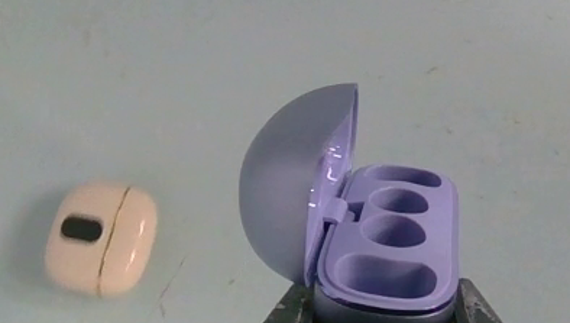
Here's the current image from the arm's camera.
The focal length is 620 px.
Operator: Of the spot at pixel x=402, y=312 and the spot at pixel x=185, y=68, which has the smaller depth?
Robot: That would be the spot at pixel x=402, y=312.
Operator: From the camera's viewpoint, is the spot at pixel x=29, y=0 closer in than the spot at pixel x=392, y=235? Answer yes or no.
Robot: No.
Operator: Guess how far the spot at pixel x=177, y=213 is from the lens.
Robot: 0.33 metres, roughly.
Operator: how much behind the spot at pixel x=395, y=271 is the spot at pixel x=143, y=23
Robot: 0.25 metres, approximately.
Operator: The spot at pixel x=392, y=235 and the spot at pixel x=185, y=68: distance?
Robot: Approximately 0.25 metres.
Operator: The spot at pixel x=29, y=0 is how far from the spot at pixel x=143, y=23?
Robot: 0.06 metres
